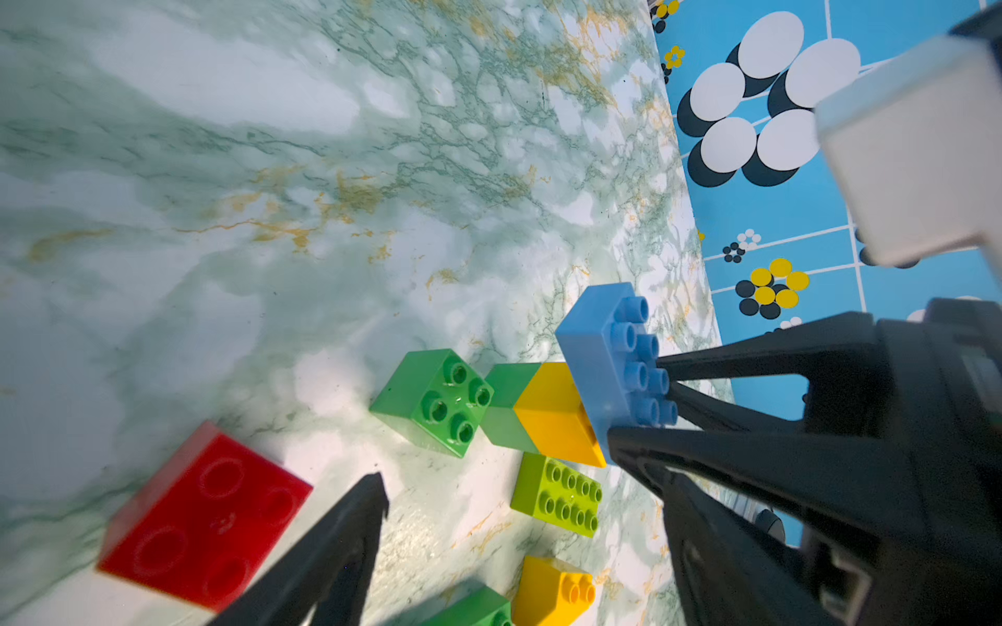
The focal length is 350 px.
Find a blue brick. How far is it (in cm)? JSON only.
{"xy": [607, 344], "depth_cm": 11.4}
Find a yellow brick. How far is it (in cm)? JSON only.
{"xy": [551, 413], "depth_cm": 15.4}
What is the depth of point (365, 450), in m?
0.157
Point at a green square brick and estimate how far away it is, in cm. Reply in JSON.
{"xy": [475, 607], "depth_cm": 17.4}
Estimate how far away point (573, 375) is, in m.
0.125
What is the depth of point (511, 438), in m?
0.188
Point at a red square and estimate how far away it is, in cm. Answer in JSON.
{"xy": [193, 536], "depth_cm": 9.0}
